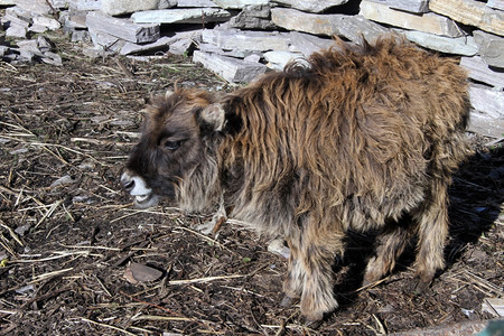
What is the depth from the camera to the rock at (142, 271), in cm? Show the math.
Edge pixels: (126, 268), (160, 277)
Actual size parallel to the image plane ≈ 34.1 cm
Size in pixels = √((160 - 126)² + (277 - 268)²) = 35 px
Focal length ≈ 570 px
Depth = focal length · actual size / size in pixels = 570 · 34.1 / 35 = 555.3 cm
